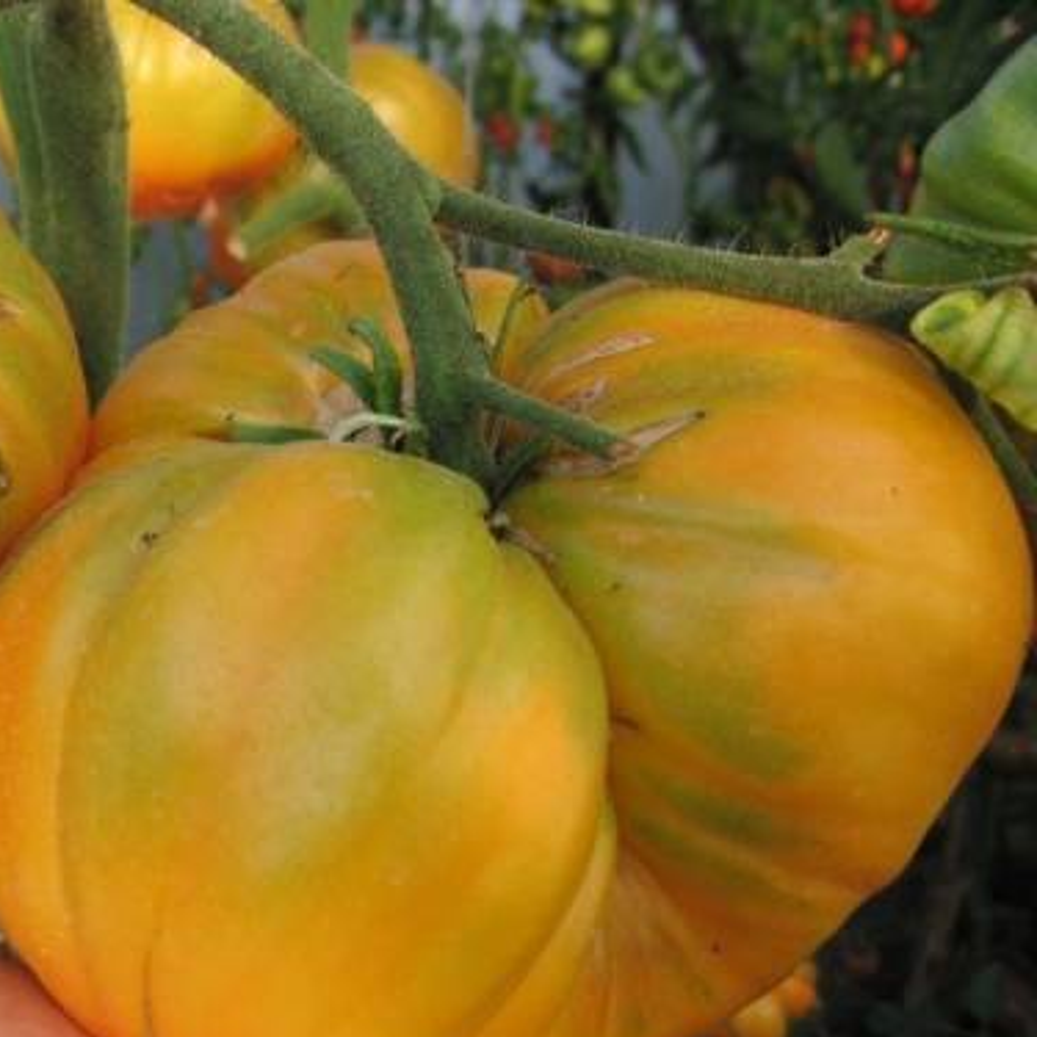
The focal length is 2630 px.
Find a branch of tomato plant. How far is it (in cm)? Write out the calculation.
Location: (692, 264)
Endpoints: (438, 208), (974, 286)
Size in the image = sqrt((974 - 438)^2 + (286 - 208)^2) = 542 px
True size: about 8.3 cm
Distance = focal length * true size / size in the image = 2630 * 8.3 / 542 = 40.3 cm
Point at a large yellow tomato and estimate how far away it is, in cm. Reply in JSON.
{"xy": [313, 759], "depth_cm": 35.6}
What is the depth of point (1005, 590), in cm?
38.4
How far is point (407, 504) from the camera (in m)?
0.368
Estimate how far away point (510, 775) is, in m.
0.363
